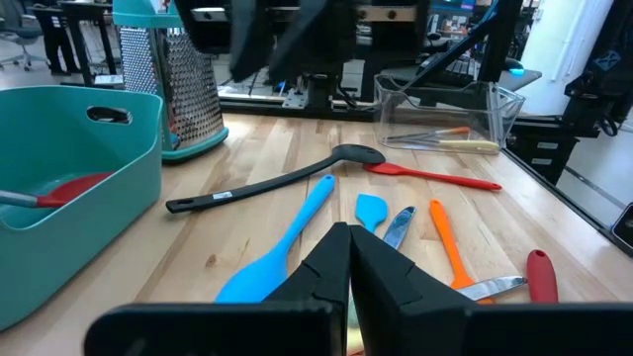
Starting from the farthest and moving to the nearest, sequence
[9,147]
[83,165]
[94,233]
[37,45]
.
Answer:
[37,45] → [83,165] → [9,147] → [94,233]

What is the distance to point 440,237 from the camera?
36.4cm

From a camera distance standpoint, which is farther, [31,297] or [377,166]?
[377,166]

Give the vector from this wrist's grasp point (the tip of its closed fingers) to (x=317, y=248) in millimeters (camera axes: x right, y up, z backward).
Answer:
(-10, 1, 25)

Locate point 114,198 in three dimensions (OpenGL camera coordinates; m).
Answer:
(-0.190, -0.016, -0.294)

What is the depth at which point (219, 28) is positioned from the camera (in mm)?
257

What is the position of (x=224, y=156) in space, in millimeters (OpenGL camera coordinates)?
(-156, 40, -523)

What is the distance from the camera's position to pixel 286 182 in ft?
1.47

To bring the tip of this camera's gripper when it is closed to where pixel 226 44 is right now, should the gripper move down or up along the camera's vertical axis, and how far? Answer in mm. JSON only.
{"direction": "up", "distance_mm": 134}

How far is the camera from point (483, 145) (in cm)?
60.4

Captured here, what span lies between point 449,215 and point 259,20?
322mm

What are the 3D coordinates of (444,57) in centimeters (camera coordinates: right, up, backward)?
(27.8, 27.4, -70.5)

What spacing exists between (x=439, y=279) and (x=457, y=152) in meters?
0.35

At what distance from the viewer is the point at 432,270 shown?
31.7 cm

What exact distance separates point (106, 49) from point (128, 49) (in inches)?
162.68

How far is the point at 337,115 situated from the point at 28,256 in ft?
1.99

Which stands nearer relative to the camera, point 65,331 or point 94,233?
point 65,331

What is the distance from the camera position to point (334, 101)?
0.79 metres

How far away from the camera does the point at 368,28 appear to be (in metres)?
0.23

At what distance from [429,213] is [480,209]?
0.245ft

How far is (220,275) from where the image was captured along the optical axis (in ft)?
0.96

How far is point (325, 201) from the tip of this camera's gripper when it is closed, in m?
0.31

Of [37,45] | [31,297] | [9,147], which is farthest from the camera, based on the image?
[37,45]

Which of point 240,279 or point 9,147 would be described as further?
point 9,147

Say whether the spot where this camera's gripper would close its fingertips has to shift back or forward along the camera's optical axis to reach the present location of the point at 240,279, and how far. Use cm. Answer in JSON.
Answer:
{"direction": "forward", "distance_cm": 16.7}

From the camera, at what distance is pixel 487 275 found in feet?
1.03

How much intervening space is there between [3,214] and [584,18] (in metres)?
3.34
